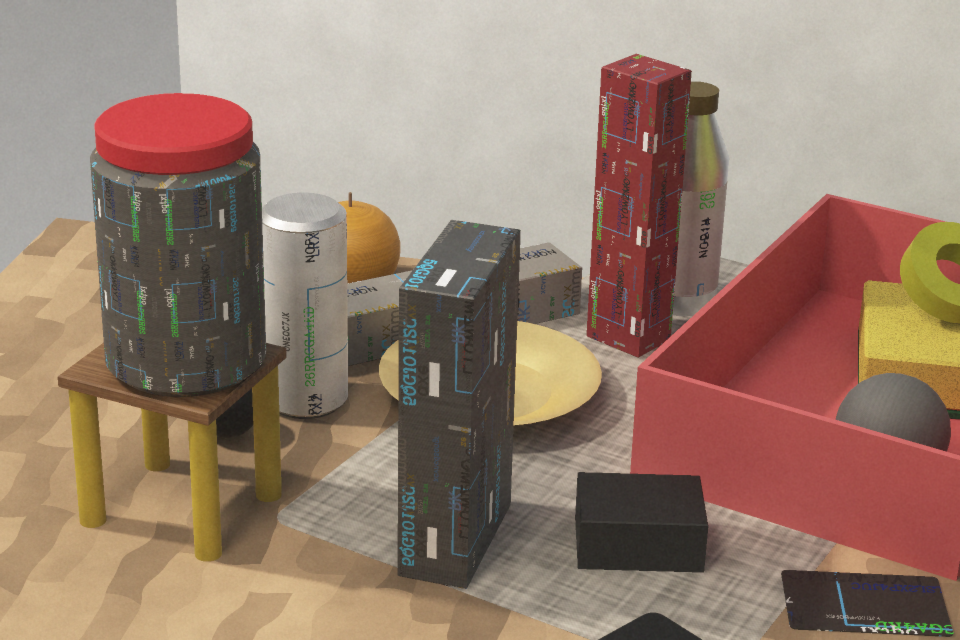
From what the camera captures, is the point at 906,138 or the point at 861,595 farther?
the point at 906,138

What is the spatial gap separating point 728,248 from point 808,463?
627 mm

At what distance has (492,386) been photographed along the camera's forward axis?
1022 mm

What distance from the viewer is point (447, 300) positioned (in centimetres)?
96.0

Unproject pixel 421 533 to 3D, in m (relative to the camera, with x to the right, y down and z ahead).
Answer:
(-0.031, 0.114, 1.027)

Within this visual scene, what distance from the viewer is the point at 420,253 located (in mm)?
1749

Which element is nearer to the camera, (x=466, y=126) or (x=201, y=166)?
(x=201, y=166)

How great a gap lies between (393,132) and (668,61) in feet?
0.837

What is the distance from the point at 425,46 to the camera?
1.658 metres

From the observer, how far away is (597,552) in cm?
104.9

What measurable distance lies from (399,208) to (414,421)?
0.753 metres

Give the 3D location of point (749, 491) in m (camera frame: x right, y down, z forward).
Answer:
(0.155, 0.099, 1.101)

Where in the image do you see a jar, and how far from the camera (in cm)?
(179, 243), 97.4 cm

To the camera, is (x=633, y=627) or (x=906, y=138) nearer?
(x=633, y=627)

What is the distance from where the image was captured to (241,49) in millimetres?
1695

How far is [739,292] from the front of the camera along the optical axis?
47.90 inches

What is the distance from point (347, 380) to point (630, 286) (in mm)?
199

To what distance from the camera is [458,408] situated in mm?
986
